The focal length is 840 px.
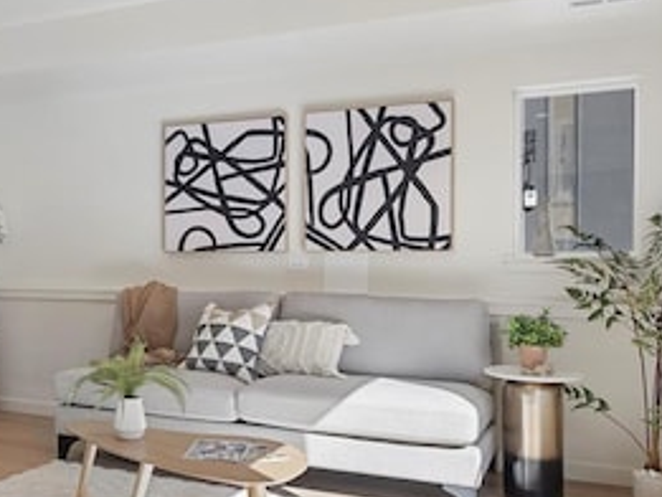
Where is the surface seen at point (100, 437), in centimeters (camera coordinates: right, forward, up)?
(-92, 324, -76)

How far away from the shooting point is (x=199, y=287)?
5.17 metres

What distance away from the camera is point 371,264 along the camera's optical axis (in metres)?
4.86

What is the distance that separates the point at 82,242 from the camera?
5422mm

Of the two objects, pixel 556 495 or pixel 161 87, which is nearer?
pixel 556 495

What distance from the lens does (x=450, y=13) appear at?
3857 mm

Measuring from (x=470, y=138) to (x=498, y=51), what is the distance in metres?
0.45

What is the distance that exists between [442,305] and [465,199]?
611 mm

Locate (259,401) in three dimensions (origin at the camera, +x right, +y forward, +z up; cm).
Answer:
(-34, 396, -73)

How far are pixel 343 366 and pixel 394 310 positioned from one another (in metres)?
0.39

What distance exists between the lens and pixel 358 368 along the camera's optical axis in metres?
4.49

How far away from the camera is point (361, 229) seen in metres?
4.85

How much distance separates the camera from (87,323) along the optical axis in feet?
17.6

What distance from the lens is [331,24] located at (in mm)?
3956

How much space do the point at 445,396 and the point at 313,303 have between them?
1.09 metres

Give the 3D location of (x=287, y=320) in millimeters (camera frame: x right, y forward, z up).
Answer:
(-249, 4638, -396)

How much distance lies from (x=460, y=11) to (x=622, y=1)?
0.64m

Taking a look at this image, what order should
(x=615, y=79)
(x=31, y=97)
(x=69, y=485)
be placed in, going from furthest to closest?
(x=31, y=97), (x=615, y=79), (x=69, y=485)

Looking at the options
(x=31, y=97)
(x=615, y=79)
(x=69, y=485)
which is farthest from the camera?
(x=31, y=97)

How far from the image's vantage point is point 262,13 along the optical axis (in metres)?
4.06

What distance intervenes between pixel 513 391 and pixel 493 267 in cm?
85

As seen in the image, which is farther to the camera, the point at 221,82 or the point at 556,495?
the point at 221,82

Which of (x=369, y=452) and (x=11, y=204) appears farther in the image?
(x=11, y=204)
